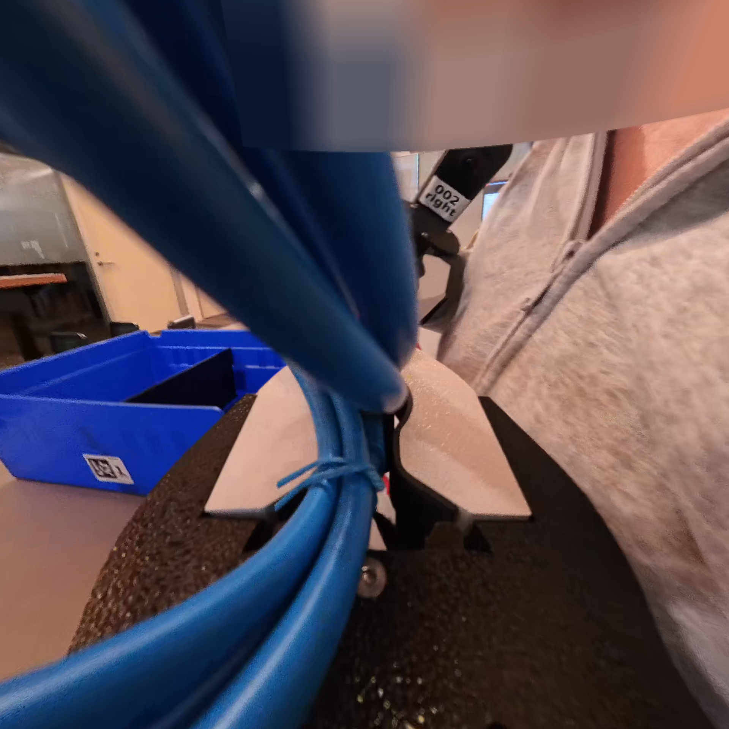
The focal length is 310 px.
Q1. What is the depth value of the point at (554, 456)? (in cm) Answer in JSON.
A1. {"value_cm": 12.6}

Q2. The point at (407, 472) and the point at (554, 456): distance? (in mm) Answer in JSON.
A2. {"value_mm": 89}

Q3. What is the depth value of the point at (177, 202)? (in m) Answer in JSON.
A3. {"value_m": 0.032}

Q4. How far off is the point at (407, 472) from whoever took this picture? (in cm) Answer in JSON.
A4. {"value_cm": 7.1}

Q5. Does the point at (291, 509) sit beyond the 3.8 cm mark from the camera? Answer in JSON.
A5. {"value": true}

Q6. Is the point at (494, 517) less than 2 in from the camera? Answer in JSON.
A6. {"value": false}

